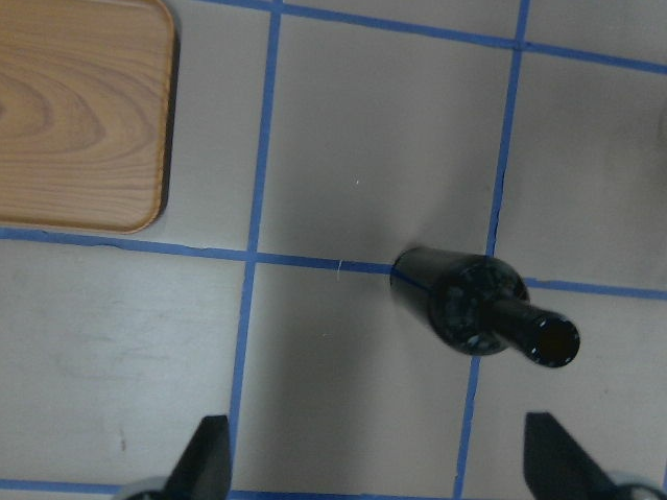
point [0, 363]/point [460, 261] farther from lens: Point [0, 363]
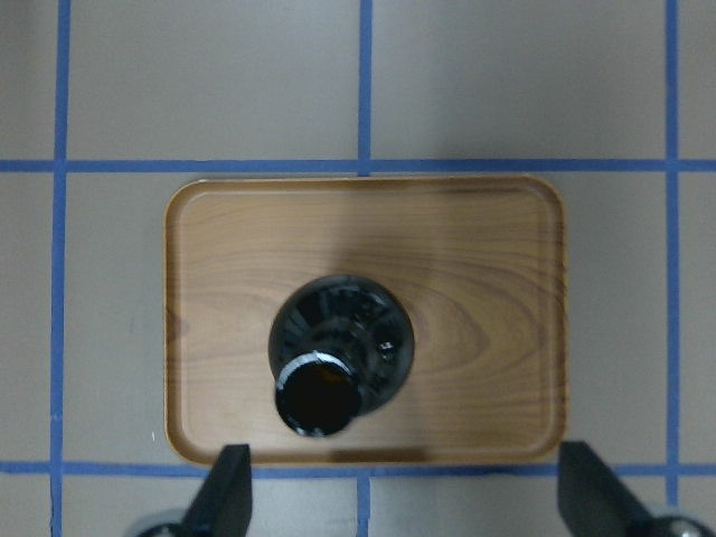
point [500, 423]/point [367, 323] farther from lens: Point [500, 423]
